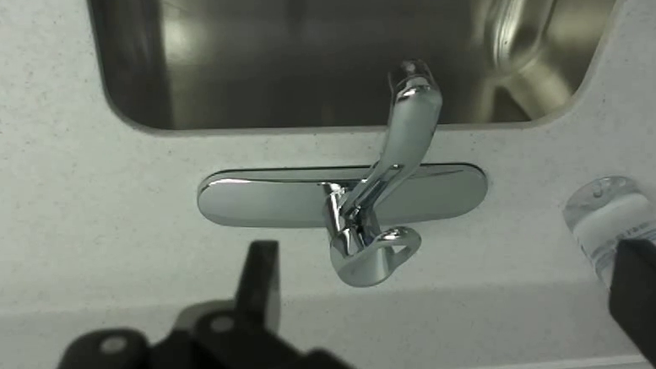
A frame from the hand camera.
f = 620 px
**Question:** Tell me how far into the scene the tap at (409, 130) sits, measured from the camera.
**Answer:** around 32.3 cm

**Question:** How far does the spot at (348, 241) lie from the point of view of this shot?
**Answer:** around 48.0 cm

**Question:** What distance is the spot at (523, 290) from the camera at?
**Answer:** around 66.3 cm

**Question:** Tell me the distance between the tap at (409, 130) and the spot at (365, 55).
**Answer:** around 31.1 cm

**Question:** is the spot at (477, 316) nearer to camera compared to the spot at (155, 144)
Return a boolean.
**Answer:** false

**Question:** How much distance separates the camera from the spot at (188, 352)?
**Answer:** around 11.3 cm

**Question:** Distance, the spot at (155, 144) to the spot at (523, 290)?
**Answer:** around 41.4 cm

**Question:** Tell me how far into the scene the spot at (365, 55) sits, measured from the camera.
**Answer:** around 61.7 cm

